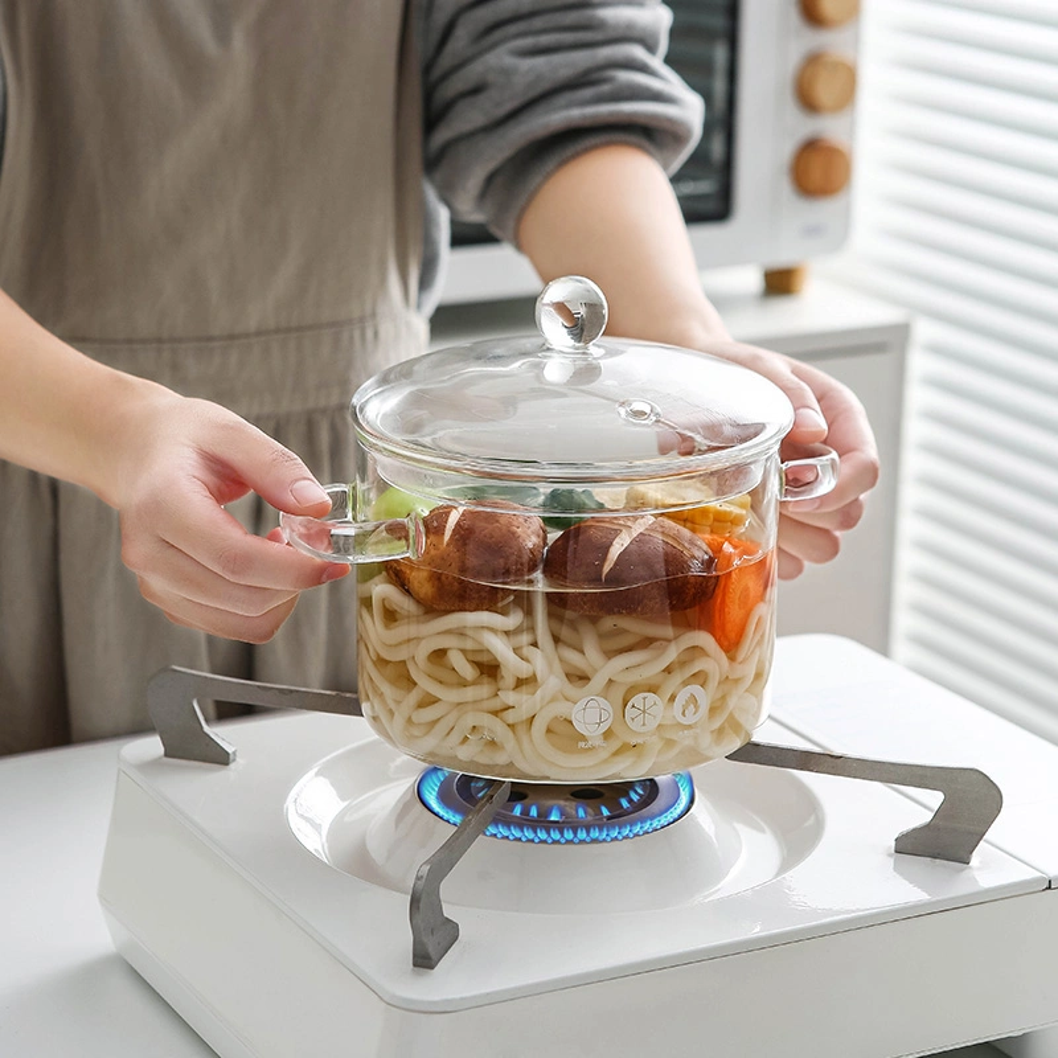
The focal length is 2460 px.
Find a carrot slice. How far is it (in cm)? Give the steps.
Pixel: (734, 589)
Opposite edges: (724, 651), (745, 540)
Size in pixels = √((745 − 724)² + (651 − 540)²) = 113 px
Real size ≈ 4.3 cm
Depth = focal length × real size / size in pixels = 2460 × 4.3 / 113 = 93.6 cm
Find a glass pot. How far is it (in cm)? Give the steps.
Pixel: (565, 550)
Opposite edges: (422, 757), (700, 356)
Size in pixels = √((700 − 422)² + (757 − 356)²) = 488 px
Real size ≈ 18.0 cm
Depth = focal length × real size / size in pixels = 2460 × 18.0 / 488 = 90.7 cm
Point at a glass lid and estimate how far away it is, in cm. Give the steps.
Pixel: (570, 404)
Opposite edges: (356, 404), (788, 404)
Size in pixels = 788 − 356 = 432 px
Real size ≈ 16.1 cm
Depth = focal length × real size / size in pixels = 2460 × 16.1 / 432 = 91.7 cm
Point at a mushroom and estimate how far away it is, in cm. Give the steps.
Pixel: (630, 566)
Opposite edges: (544, 565), (714, 569)
Size in pixels = √((714 − 544)² + (569 − 565)²) = 170 px
Real size ≈ 6.2 cm
Depth = focal length × real size / size in pixels = 2460 × 6.2 / 170 = 89.7 cm
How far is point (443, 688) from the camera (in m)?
0.915
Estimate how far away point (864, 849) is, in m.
0.988
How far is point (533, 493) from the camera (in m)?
0.896
